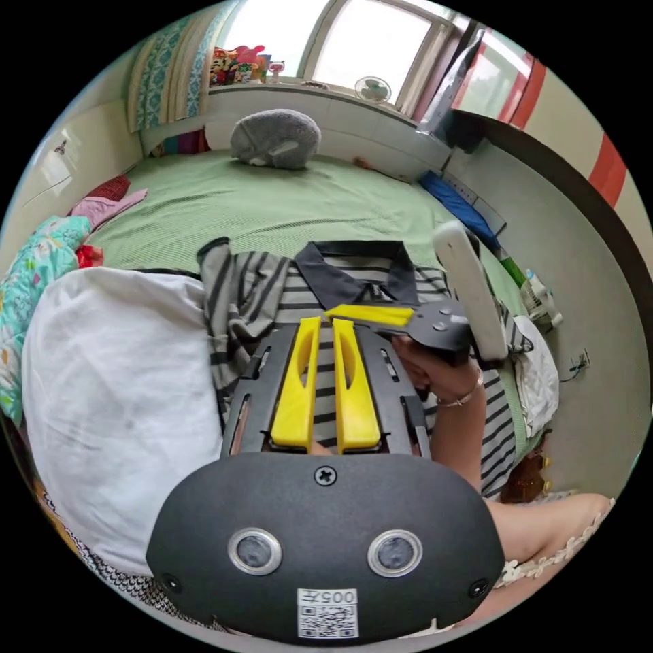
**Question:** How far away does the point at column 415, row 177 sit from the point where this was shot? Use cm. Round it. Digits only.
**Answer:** 123

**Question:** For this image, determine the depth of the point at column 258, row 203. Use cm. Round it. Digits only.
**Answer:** 51

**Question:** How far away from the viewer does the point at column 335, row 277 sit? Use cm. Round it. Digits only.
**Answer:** 38

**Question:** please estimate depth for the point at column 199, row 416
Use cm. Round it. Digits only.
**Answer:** 17

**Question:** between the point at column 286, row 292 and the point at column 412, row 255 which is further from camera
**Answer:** point at column 412, row 255

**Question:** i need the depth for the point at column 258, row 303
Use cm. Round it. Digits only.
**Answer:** 31

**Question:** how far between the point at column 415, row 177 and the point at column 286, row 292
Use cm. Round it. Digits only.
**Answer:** 171

